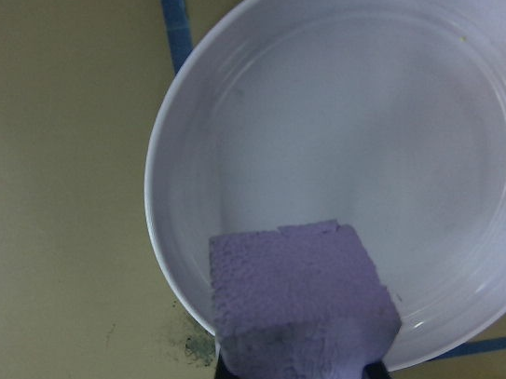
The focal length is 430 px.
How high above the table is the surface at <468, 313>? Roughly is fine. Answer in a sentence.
It's 2 cm up.
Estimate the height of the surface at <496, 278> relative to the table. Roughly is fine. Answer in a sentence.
It's 2 cm up.
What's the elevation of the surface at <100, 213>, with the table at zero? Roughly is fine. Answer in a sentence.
It's 0 cm up.
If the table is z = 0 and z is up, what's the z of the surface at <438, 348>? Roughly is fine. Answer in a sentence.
Its height is 3 cm.
